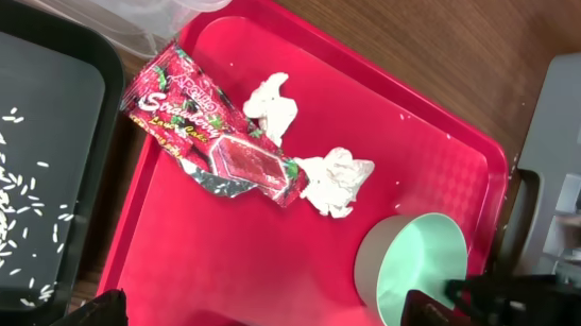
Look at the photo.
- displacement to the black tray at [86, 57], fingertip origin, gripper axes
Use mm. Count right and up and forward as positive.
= (-111, 50, 153)
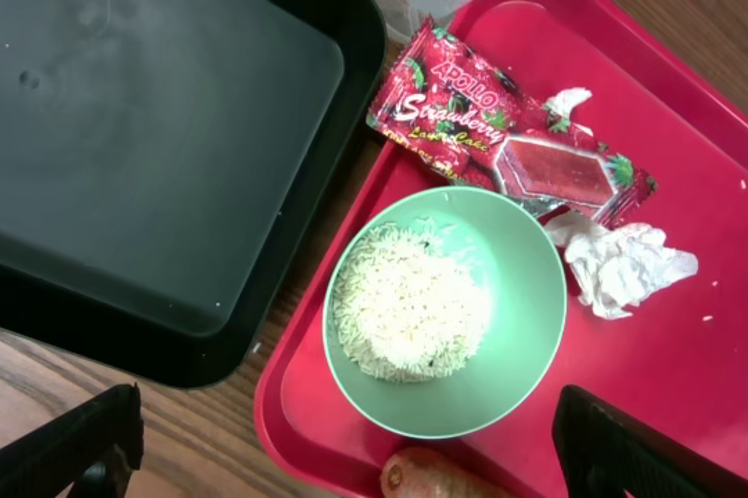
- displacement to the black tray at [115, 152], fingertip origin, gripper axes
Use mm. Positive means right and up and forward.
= (-109, 22, 135)
